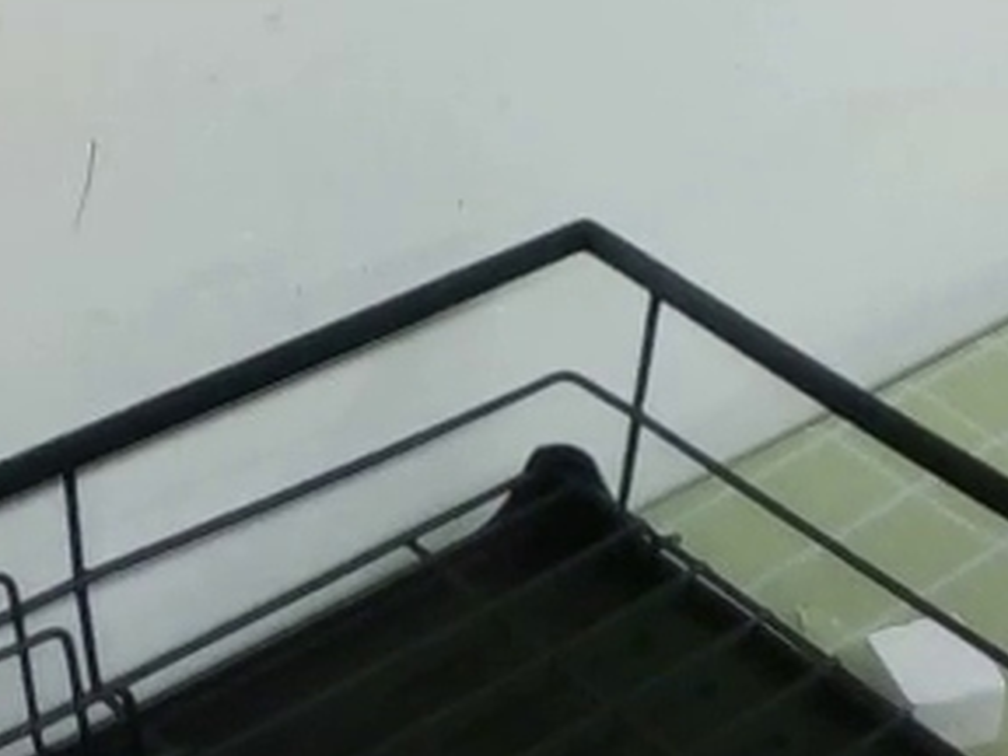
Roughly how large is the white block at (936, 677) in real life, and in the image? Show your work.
Actual size ≈ 4.6 cm
Endpoints: (874, 636), (999, 720)
Size in the image = √((999 − 874)² + (720 − 636)²) = 151 px
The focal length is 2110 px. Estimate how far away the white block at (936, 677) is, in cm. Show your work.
Depth = focal length × actual size ÷ size in the image = 2110 × 4.6 ÷ 151 = 64.3 cm
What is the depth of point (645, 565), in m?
0.730
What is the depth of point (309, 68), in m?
0.622
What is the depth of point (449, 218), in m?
0.691
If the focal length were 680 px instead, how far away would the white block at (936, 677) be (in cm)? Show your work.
Depth = focal length × actual size ÷ size in the image = 680 × 4.6 ÷ 151 = 20.7 cm
